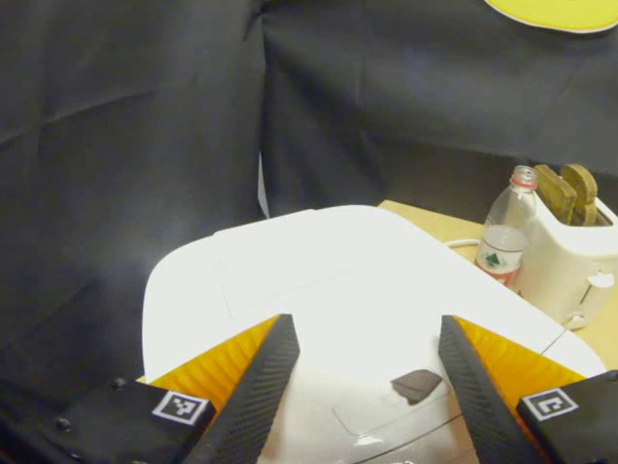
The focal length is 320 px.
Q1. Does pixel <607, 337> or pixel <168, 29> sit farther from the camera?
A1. Pixel <168, 29>.

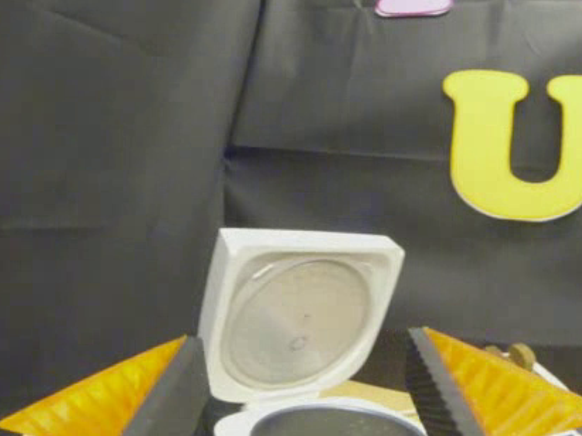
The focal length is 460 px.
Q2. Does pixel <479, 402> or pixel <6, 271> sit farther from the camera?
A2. Pixel <6, 271>.

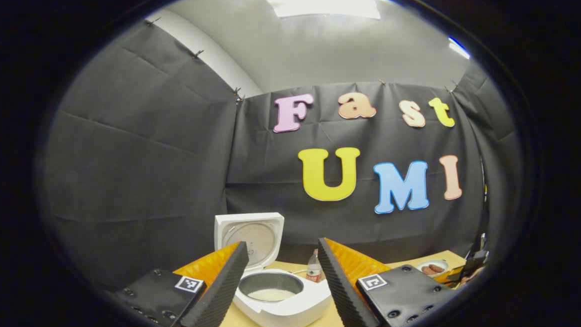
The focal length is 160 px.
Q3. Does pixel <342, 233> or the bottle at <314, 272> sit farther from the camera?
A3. Pixel <342, 233>.

